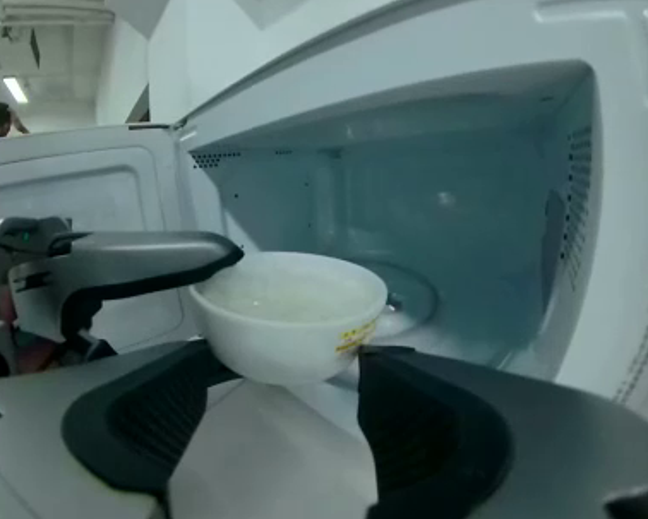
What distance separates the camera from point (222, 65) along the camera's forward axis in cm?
41.3

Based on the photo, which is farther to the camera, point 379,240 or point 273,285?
point 379,240

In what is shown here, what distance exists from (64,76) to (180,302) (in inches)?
182.72

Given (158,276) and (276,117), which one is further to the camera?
(276,117)

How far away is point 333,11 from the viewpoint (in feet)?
1.108

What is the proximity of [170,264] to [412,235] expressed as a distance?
325 millimetres

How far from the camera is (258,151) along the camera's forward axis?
27.4 cm

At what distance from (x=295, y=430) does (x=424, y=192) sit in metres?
0.306

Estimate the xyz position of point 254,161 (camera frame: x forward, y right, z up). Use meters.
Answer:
(0.277, -0.079, 0.112)

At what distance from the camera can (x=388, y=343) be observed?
8.76 inches

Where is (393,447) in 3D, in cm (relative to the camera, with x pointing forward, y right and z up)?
(7.8, 2.4, -6.1)

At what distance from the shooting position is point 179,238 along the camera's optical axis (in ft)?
0.344

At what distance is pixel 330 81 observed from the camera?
0.324ft

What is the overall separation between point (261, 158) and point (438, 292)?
25.4 cm

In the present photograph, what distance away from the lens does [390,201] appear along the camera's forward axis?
37.0 centimetres

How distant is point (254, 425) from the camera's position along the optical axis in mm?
192

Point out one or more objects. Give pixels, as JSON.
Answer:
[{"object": "white bowl", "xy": [288, 314]}, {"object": "glass turntable", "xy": [417, 290]}]

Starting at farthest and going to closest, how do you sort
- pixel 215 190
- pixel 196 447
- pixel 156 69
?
pixel 156 69
pixel 215 190
pixel 196 447
